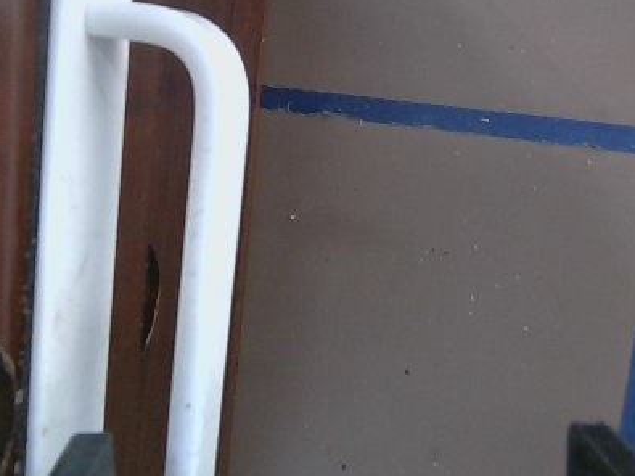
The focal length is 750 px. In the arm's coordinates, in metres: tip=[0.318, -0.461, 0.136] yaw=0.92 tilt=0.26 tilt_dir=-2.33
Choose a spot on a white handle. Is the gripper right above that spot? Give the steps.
White handle: at (95, 16)
Spot straight below the gripper: (406, 288)
Gap right in the image ~ -0.040 m
Gap up in the image ~ 0.090 m
Image right, in the arm's axes = (cos(yaw), sin(yaw)) = (cos(0.92), sin(0.92)) = (0.606, 0.796)
Image up, in the arm's axes = (-sin(yaw), cos(yaw)) = (-0.796, 0.606)
Move = gap right * image right + gap up * image up = -0.040 * (0.606, 0.796) + 0.090 * (-0.796, 0.606) = (-0.096, 0.023) m
Goal = tip + move = (0.318, -0.461) + (-0.096, 0.023) = (0.222, -0.438) m
Distance to move = sqrt((-0.096)**2 + 0.023**2) = 0.099 m
Lined up (within 0.02 m)? 0.099 >= 0.02, so no
